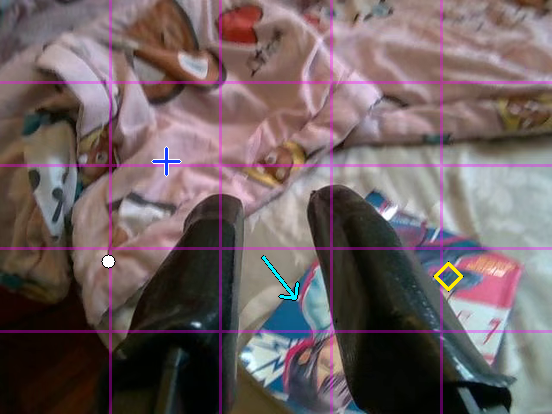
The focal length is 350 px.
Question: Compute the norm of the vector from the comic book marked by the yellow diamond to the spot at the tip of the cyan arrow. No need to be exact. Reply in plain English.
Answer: Around 14 centimeters.

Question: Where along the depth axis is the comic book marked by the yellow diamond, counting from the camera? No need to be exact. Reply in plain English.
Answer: 30 centimeters from the camera.

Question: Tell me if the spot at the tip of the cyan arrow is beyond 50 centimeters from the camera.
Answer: No

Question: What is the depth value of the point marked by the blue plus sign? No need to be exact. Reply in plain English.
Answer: It's 37 centimeters away.

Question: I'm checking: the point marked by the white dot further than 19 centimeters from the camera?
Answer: Yes

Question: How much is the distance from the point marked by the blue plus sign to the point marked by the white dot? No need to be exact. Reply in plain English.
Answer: Looks like 12 centimeters.

